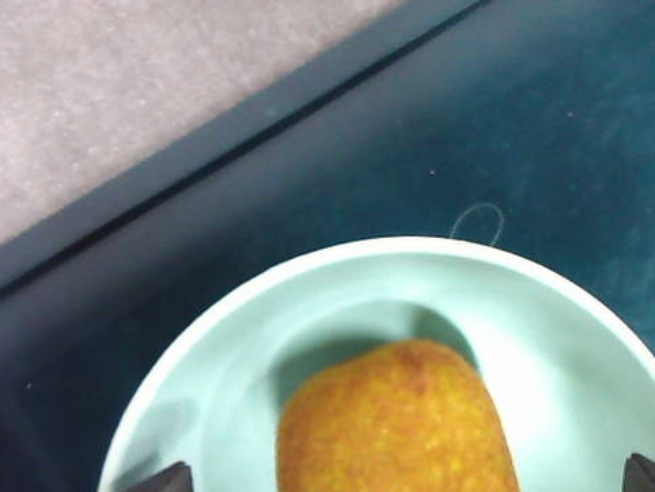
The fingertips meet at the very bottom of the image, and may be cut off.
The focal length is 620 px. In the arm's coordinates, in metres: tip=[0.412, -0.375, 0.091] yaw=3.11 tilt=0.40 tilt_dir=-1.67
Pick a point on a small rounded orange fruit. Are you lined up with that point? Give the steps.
Small rounded orange fruit: pixel (398, 488)
Spot straight below the gripper: (414, 467)
Gap right in the picture ≈ -0.003 m
Gap up in the picture ≈ -0.004 m
Picture right, in the arm's axes = (cos(yaw), sin(yaw)) = (cos(3.11), sin(3.11)) = (-1.000, 0.032)
Picture up, in the arm's axes = (-sin(yaw), cos(yaw)) = (-0.032, -1.000)
Move = gap right × picture right + gap up × picture up = -0.003 × (-1.000, 0.032) + (-0.004) × (-0.032, -1.000) = (0.003, 0.004) m
Goal = tip + move = (0.412, -0.375) + (0.003, 0.004) = (0.415, -0.371) m
Length of the move = √(0.003² + 0.004²) = 0.005 m
Lined up (within 0.02 m)? 0.005 < 0.02, so yes
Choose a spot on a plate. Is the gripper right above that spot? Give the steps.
Plate: pixel (583, 397)
Spot straight below the gripper: (414, 467)
Gap right in the picture ≈ 0.046 m
Gap up in the picture ≈ 0.012 m
Picture right, in the arm's axes = (cos(yaw), sin(yaw)) = (cos(3.11), sin(3.11)) = (-1.000, 0.032)
Picture up, in the arm's axes = (-sin(yaw), cos(yaw)) = (-0.032, -1.000)
Move = gap right × picture right + gap up × picture up = 0.046 × (-1.000, 0.032) + 0.012 × (-0.032, -1.000) = (-0.046, -0.011) m
Goal = tip + move = (0.412, -0.375) + (-0.046, -0.011) = (0.366, -0.386) m
Length of the move = √((-0.046)² + (-0.011)²) = 0.047 m
Lined up (within 0.02 m)? 0.047 ≥ 0.02, so no
